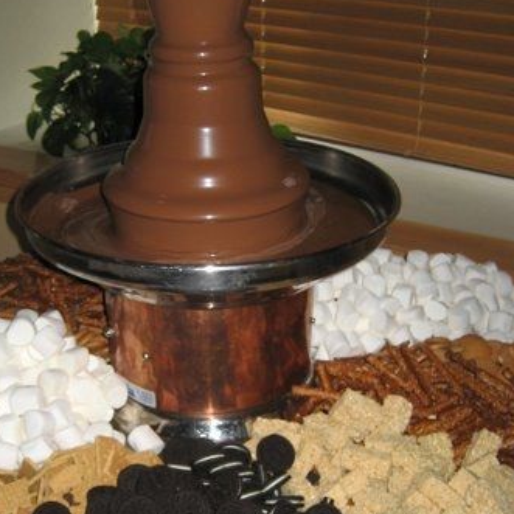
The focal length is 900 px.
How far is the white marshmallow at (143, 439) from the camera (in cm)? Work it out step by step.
Opposite edges: (127, 441), (163, 441)
Physical span ≈ 5.9 cm
Span in the image = 163 - 127 = 36 px
Distance = focal length × physical span / span in the image = 900 × 5.9 / 36 = 147.5 cm
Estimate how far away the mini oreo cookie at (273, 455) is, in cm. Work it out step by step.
Opposite edges: (275, 434), (275, 476)
Physical span ≈ 6.4 cm
Span in the image = 476 - 434 = 42 px
Distance = focal length × physical span / span in the image = 900 × 6.4 / 42 = 137.1 cm
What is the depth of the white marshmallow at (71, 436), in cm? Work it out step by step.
Opposite edges: (55, 443), (82, 433)
Physical span ≈ 4.8 cm
Span in the image = √((82 - 55)² + (443 - 433)²) = 29 px
Distance = focal length × physical span / span in the image = 900 × 4.8 / 29 = 149.0 cm
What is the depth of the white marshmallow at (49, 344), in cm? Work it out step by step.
Opposite edges: (47, 326), (47, 359)
Physical span ≈ 5.7 cm
Span in the image = 359 - 326 = 33 px
Distance = focal length × physical span / span in the image = 900 × 5.7 / 33 = 155.5 cm
